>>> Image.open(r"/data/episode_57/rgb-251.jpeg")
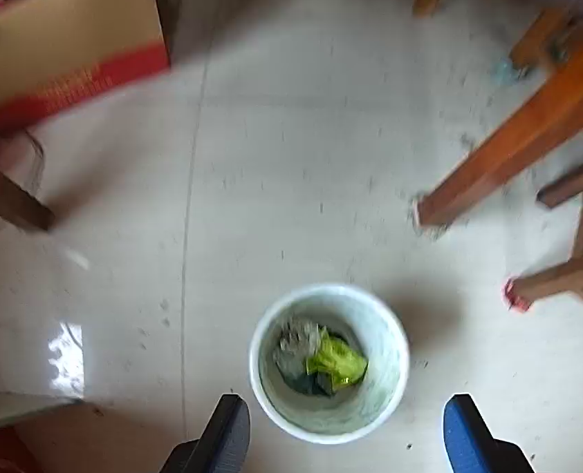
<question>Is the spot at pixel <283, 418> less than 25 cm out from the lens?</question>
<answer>no</answer>
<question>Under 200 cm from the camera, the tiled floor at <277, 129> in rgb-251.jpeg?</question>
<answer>yes</answer>
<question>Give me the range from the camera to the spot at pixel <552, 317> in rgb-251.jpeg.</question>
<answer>64.6 cm</answer>
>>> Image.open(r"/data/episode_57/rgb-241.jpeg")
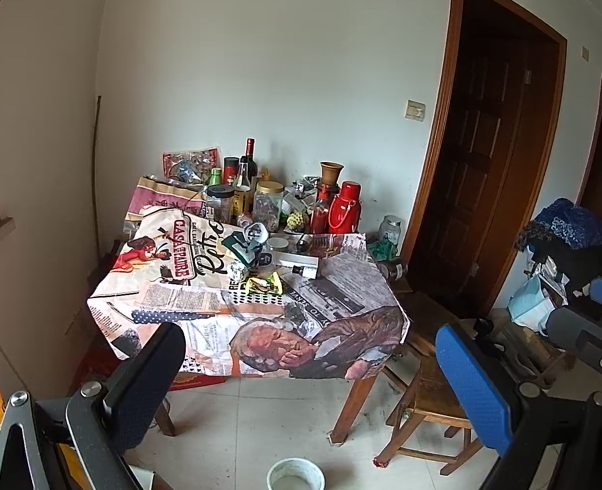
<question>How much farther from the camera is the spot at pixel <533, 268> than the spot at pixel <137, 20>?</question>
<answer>48.2 cm</answer>
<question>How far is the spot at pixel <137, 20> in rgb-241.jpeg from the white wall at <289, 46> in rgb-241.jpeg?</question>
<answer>65.9 cm</answer>
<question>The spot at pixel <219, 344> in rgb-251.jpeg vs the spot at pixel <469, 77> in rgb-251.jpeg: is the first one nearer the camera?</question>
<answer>yes</answer>
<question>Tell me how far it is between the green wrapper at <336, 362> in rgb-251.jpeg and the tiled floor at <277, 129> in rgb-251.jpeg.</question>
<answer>38.4 cm</answer>
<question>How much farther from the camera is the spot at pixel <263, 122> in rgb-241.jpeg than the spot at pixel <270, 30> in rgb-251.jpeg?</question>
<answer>36.5 cm</answer>
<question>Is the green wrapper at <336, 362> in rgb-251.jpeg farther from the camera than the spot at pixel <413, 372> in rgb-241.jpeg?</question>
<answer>no</answer>
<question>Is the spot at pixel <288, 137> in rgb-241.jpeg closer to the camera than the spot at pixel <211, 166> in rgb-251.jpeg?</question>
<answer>no</answer>
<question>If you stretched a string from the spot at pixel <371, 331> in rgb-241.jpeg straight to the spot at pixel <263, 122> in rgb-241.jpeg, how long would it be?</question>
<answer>88.1 cm</answer>
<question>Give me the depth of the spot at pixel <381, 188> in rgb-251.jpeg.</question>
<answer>67.9 cm</answer>
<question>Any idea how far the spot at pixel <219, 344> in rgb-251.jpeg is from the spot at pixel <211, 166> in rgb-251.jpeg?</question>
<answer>27.5 cm</answer>
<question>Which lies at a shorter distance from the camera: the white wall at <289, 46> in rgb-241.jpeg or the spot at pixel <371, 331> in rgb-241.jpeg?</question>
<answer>the spot at pixel <371, 331> in rgb-241.jpeg</answer>
